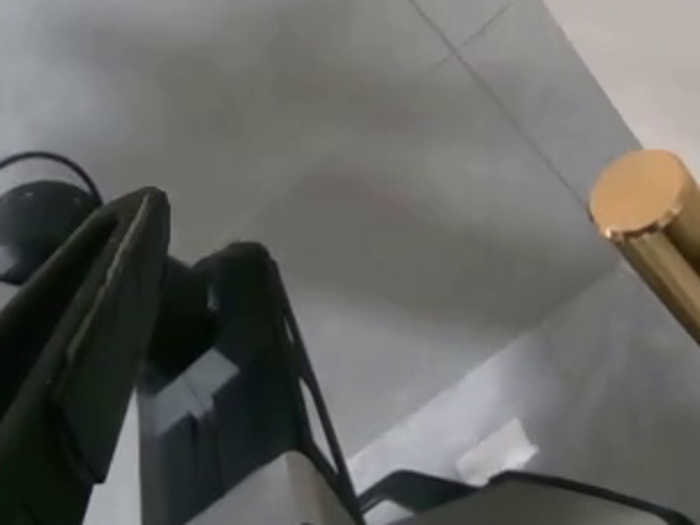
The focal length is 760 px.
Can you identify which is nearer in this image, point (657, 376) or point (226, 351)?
point (226, 351)

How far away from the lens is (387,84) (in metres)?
0.669

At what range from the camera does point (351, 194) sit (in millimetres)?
753

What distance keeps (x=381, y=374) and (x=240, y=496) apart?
0.561 meters

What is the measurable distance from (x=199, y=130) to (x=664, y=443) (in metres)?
0.569

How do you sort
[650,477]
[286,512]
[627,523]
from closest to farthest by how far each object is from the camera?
[286,512]
[627,523]
[650,477]

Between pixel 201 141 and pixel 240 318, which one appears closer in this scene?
pixel 240 318

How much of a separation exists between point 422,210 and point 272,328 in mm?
343

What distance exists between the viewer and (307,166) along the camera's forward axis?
0.721m

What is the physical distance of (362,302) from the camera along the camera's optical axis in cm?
86.4

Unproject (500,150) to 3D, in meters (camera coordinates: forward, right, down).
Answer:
(0.753, 0.155, -0.115)

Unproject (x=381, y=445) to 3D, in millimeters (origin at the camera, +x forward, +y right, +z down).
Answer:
(1034, 45, 250)

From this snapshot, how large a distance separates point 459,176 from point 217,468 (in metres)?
0.435

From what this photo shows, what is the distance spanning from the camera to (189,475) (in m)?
0.435

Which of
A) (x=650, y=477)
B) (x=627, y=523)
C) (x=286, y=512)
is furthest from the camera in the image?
(x=650, y=477)

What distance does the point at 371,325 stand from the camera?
89.3 centimetres

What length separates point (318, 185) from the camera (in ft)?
2.423

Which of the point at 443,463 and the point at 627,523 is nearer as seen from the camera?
the point at 627,523

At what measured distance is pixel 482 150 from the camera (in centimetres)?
74.8

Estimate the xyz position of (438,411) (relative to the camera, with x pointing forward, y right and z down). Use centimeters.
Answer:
(100.2, 12.0, 19.8)

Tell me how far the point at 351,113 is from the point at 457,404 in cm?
46.2

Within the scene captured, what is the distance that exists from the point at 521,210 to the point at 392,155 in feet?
0.589

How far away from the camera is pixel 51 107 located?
2.066ft
